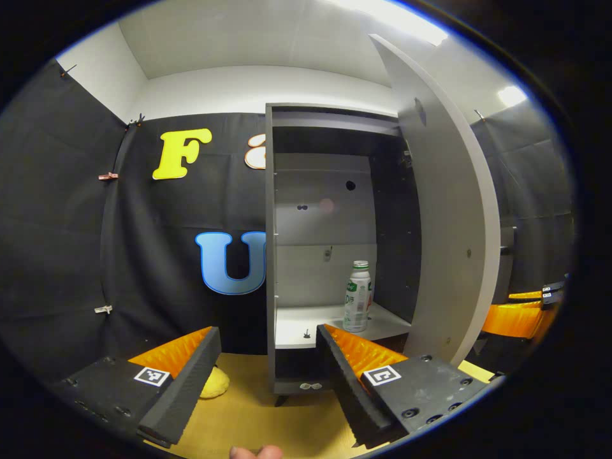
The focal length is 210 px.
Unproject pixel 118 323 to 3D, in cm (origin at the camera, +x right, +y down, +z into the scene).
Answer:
(-87.1, 53.2, 56.0)

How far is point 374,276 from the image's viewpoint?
27.09 inches

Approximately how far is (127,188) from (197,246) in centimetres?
48.9

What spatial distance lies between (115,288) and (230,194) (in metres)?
0.766

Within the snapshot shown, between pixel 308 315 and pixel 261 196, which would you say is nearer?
pixel 308 315

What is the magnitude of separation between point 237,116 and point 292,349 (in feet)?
3.738

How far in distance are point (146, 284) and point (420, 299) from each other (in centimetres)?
101.1

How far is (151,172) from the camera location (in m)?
0.713

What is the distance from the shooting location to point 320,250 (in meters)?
0.669

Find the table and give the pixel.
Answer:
(243, 421)

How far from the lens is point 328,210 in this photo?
684 millimetres

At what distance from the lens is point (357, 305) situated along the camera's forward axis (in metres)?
0.444

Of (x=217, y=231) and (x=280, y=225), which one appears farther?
(x=217, y=231)

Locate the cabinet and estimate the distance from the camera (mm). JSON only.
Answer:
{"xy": [273, 255], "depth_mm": 371}

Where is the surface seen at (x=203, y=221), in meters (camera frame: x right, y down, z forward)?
(-0.419, -0.039, 0.763)

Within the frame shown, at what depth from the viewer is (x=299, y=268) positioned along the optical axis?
65.6 cm

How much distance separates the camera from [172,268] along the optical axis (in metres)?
0.708

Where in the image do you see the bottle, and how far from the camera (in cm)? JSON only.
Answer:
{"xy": [357, 296], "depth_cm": 44.6}

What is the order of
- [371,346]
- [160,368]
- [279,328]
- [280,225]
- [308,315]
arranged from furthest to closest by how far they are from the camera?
[280,225] → [308,315] → [279,328] → [371,346] → [160,368]

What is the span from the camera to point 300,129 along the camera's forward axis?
1.532 ft
